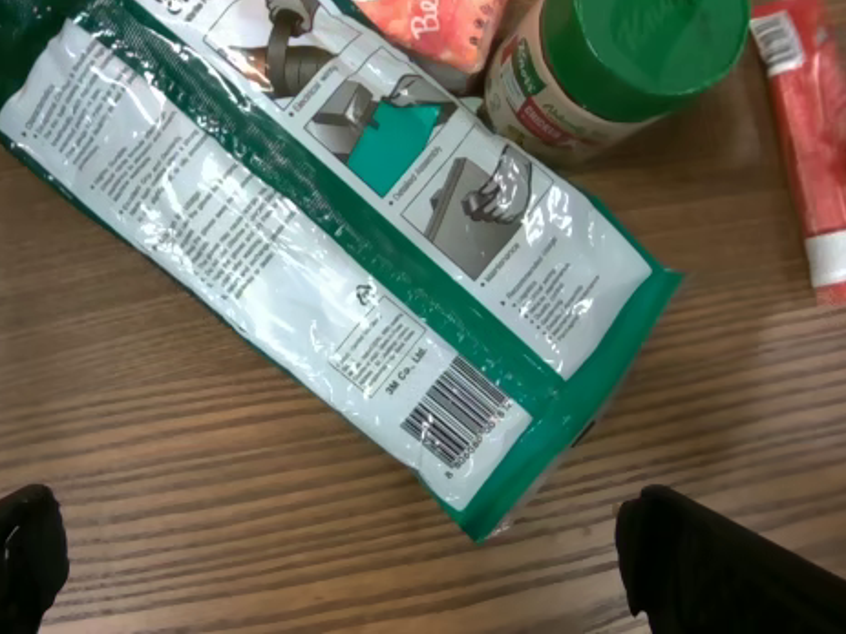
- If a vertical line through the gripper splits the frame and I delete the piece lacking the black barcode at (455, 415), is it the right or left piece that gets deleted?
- left
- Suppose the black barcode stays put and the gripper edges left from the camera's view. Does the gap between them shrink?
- no
